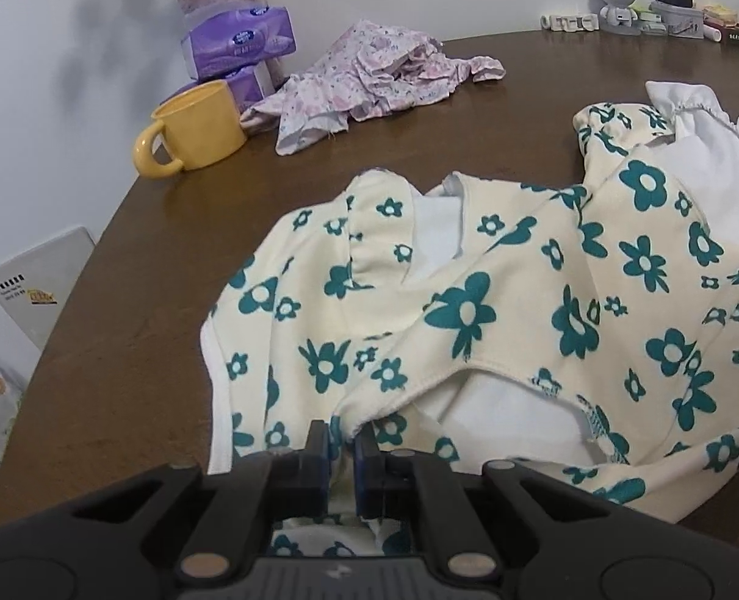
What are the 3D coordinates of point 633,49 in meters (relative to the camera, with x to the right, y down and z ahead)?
(0.431, -0.411, 0.563)

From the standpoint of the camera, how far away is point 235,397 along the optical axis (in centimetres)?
20.2

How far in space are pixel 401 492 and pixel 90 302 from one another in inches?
13.50

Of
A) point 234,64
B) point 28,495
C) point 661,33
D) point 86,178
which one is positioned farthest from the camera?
point 86,178

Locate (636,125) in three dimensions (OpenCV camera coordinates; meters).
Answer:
(0.209, -0.138, 0.292)

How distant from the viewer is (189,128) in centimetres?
44.3

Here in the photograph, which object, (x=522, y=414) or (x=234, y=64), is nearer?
(x=522, y=414)

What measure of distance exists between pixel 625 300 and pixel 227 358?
0.205m

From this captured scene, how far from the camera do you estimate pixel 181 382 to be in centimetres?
24.4

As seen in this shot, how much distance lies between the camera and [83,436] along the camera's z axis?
227 millimetres

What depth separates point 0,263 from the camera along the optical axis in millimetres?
897

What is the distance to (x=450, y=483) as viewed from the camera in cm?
9.0

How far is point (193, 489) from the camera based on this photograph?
0.083 meters

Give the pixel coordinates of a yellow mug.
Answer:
[193,131]

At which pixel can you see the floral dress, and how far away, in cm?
[492, 324], 17.7 cm

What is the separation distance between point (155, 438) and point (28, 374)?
139.5 centimetres

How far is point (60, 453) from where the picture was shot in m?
0.222

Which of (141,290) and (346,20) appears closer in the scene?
(141,290)

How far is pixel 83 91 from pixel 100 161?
0.523 feet
